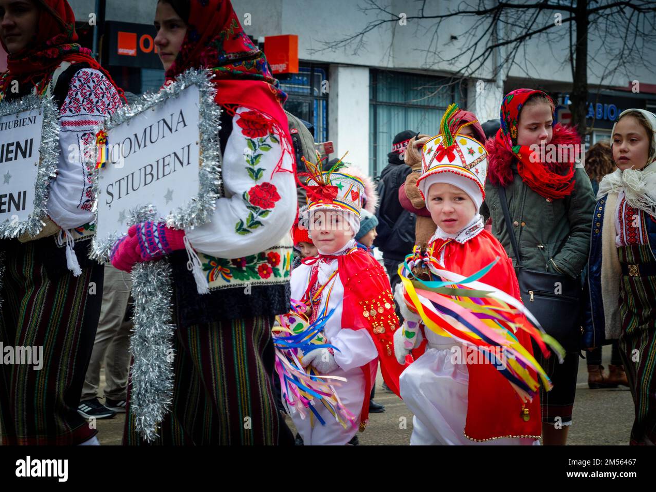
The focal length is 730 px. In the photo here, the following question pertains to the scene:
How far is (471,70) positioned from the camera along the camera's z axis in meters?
12.3

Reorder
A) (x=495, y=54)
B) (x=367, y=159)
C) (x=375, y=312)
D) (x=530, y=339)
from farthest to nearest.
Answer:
(x=367, y=159) > (x=495, y=54) > (x=375, y=312) > (x=530, y=339)

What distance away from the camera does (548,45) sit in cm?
1482

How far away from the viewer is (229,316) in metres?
2.64

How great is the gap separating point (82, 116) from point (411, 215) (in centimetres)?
372

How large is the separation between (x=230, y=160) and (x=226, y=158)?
0.02 metres

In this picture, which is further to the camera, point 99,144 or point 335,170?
point 335,170

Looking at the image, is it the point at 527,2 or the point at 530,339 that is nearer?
the point at 530,339

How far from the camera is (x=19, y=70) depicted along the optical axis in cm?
349

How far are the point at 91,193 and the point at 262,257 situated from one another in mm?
1024

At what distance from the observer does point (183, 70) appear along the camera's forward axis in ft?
9.20

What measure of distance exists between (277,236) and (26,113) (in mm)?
1555

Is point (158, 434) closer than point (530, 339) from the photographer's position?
Yes

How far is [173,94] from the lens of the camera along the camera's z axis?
2746mm

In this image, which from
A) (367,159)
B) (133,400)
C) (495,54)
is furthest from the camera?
(367,159)

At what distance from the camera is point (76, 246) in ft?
11.0

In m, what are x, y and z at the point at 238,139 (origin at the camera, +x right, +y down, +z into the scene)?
(-0.33, -0.39, 2.63)

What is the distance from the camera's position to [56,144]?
334cm

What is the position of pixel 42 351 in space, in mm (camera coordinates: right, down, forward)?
(-1262, 464, 3205)

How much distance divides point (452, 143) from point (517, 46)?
5622 millimetres

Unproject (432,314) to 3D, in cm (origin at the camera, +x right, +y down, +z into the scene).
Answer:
(45, 30, 314)

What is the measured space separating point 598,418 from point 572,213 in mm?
2085

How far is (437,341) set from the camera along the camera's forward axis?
11.3 feet
